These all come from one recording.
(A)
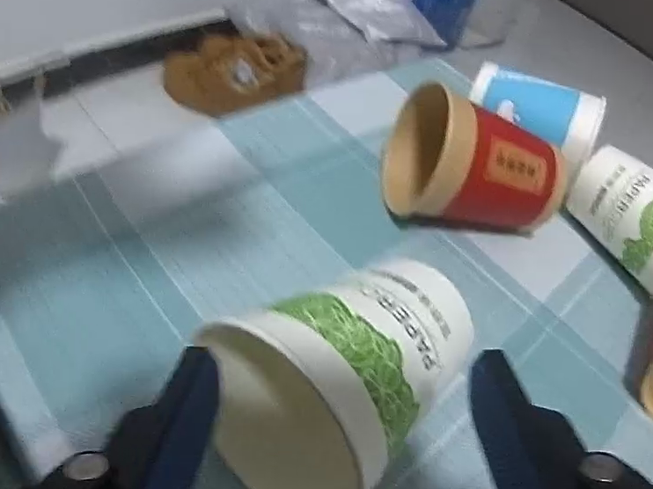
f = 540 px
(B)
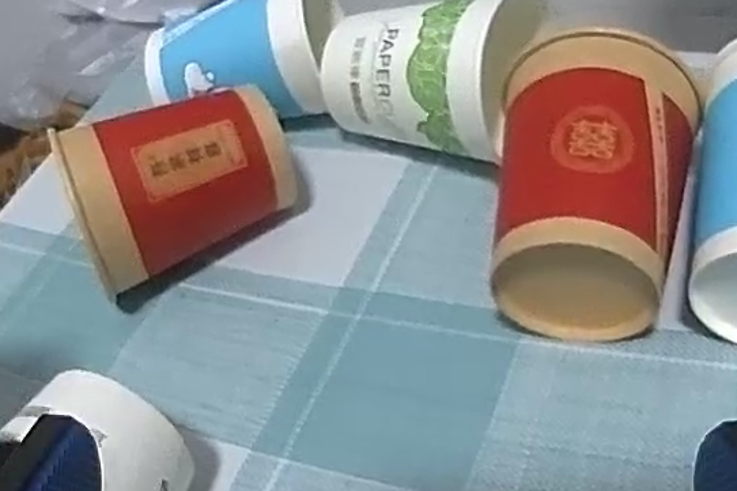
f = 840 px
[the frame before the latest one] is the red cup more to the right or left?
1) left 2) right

2

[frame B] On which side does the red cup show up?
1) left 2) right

1

